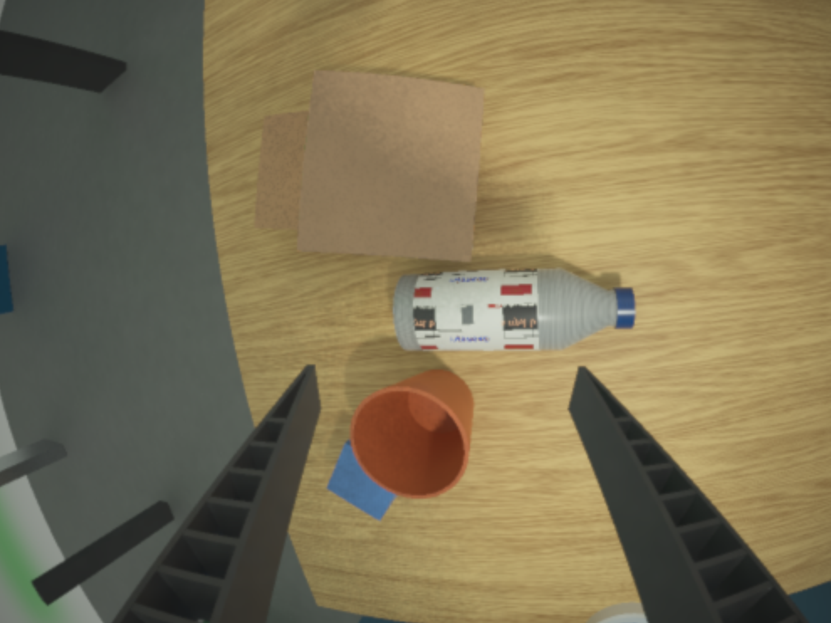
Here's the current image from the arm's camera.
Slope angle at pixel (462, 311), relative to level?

7 degrees

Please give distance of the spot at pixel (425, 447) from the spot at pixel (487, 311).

13.7 centimetres

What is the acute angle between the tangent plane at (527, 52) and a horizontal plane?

0 degrees

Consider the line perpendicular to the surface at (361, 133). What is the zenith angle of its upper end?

27 degrees

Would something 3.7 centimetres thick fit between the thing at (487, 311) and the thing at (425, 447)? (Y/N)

N

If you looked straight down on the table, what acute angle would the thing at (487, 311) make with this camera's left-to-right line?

4 degrees

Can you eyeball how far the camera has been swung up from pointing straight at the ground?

20 degrees

